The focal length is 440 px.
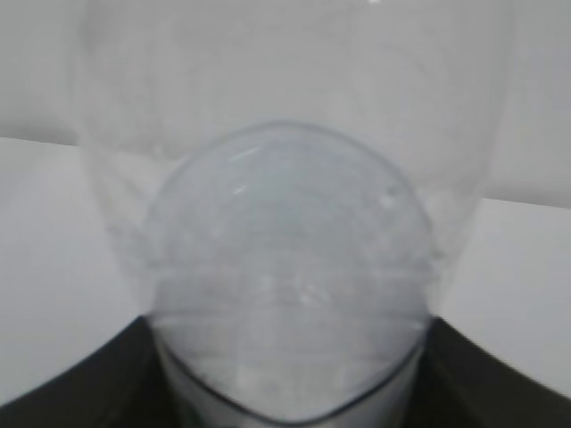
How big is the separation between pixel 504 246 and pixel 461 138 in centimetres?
9.8

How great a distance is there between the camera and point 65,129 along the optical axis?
44.1cm

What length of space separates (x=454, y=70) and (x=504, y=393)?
327 millimetres

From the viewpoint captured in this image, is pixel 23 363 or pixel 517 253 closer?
pixel 23 363

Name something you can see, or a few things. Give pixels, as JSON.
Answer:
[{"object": "bottle", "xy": [285, 268]}]

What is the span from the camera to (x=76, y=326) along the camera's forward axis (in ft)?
0.913

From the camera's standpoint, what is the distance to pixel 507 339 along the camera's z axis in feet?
0.942

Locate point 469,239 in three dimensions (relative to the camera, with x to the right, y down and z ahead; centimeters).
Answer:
(14.8, 3.4, 35.7)

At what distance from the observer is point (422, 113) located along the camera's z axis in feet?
1.228

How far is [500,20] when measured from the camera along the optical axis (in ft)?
1.047

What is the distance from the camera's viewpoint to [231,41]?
1.169 feet

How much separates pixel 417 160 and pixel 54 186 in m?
0.322

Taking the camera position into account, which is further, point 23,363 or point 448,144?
point 448,144

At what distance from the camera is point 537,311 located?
305 millimetres

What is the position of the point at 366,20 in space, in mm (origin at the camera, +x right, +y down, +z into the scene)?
(60, -135, 333)

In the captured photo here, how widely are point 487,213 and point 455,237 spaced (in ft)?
0.160

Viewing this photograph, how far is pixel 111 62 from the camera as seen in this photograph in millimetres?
383
